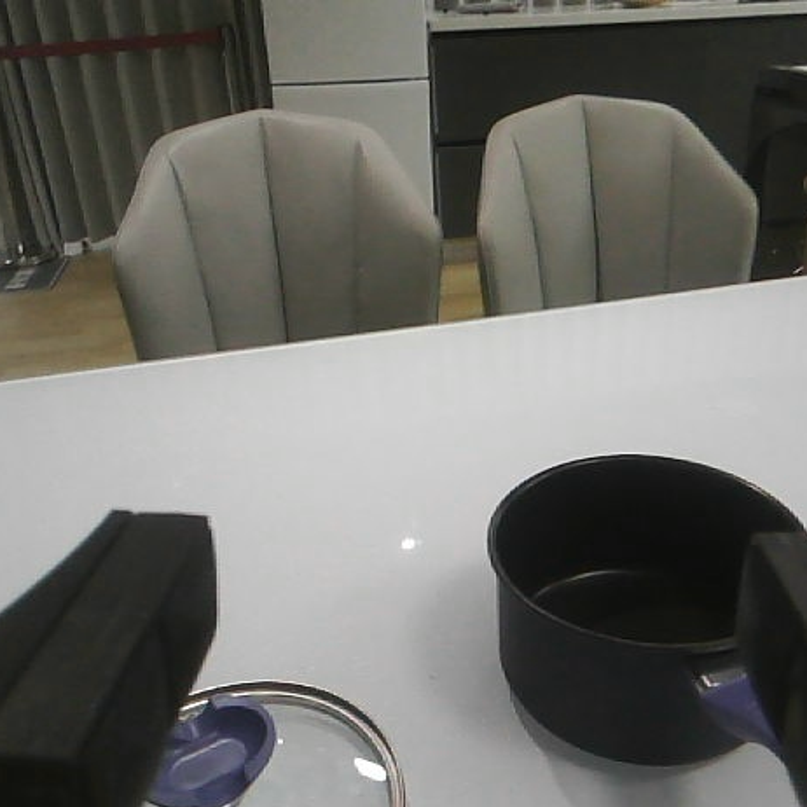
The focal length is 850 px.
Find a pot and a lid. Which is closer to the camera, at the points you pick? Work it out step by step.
Pot: pixel (619, 549), depth: about 54.4 cm
Lid: pixel (266, 758), depth: about 37.7 cm
Comparison: 37.7 < 54.4
Closer to the camera: lid
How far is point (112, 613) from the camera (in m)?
0.082
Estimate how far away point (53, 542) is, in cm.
61.6
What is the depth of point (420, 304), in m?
1.334
